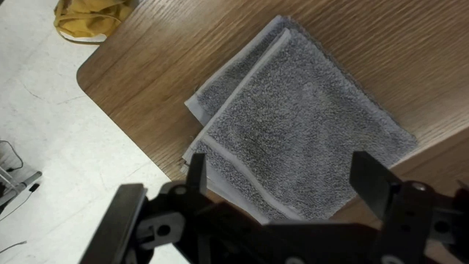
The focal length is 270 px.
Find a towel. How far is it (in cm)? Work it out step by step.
Pixel: (287, 128)
Endpoints: (236, 87), (350, 198)
Size in the image = √((350 - 236)² + (198 - 87)²) = 159 px
Real size ≈ 14.9 cm
Distance = focal length · real size / size in the image = 270 · 14.9 / 159 = 25.3 cm
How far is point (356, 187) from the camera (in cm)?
15.5
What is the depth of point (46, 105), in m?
1.063
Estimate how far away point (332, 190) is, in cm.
25.5
